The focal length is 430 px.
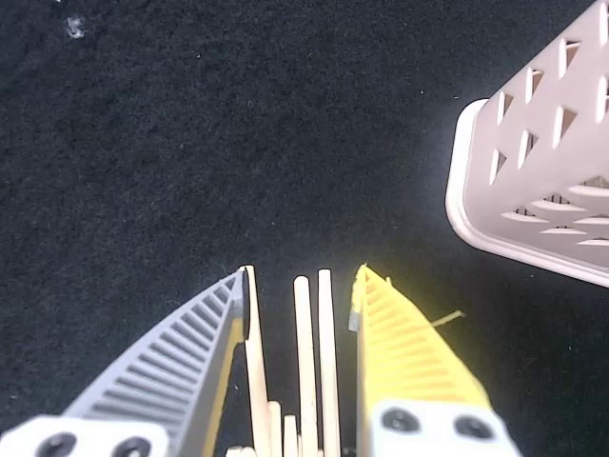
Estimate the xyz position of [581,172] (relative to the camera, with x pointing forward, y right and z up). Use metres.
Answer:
(0.123, 0.082, 0.014)

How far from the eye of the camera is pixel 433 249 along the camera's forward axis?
0.181 m

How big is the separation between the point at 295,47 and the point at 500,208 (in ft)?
0.364

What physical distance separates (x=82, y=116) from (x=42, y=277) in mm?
62

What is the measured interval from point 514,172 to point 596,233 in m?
0.035

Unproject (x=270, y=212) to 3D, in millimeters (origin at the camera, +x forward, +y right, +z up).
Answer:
(171, -9, 4)

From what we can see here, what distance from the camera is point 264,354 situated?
0.514 feet

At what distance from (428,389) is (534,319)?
0.120 metres

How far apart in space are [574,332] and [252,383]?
0.137 m

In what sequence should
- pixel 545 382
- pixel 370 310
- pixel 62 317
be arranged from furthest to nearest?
pixel 545 382 > pixel 62 317 > pixel 370 310

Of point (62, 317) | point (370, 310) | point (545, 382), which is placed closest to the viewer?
point (370, 310)

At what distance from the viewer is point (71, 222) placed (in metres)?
0.155

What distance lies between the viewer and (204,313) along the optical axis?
0.116 metres

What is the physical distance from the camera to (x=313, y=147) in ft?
0.601

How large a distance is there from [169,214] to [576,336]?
0.175 m

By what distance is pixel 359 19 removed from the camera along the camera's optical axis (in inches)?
8.14

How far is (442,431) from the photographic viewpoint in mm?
74

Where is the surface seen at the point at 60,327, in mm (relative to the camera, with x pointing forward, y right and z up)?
(146, -78, -35)

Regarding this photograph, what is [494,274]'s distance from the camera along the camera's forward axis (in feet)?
0.602

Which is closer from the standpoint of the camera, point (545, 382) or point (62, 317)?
point (62, 317)

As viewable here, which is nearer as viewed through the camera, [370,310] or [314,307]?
[370,310]

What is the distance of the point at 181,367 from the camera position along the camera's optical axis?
9.7 cm
